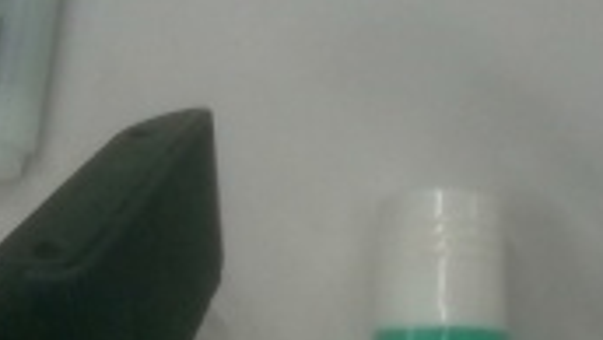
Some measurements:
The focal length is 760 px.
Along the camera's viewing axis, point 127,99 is 7.9 in out.
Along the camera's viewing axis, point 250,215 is 7.1 in out.
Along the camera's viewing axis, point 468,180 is 6.5 in out.
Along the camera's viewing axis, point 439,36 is 7.0 in out.
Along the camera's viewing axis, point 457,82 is 6.8 in out.
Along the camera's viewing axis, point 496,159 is 6.5 in out.
